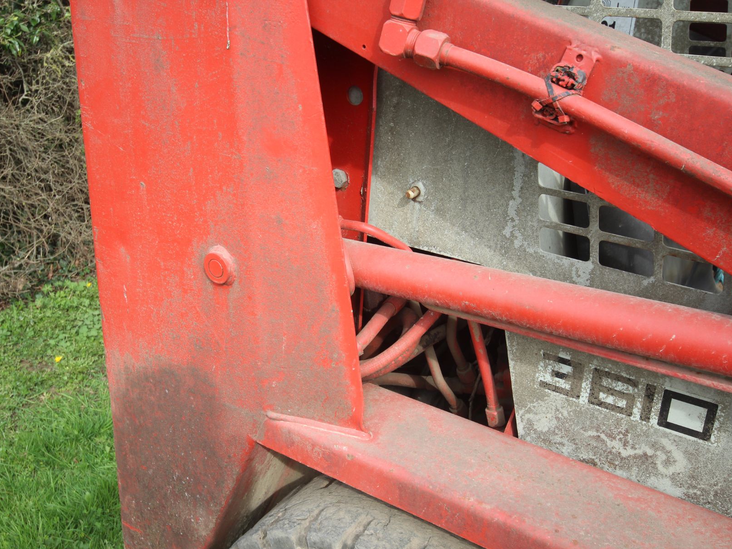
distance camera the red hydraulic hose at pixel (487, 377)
1080 millimetres
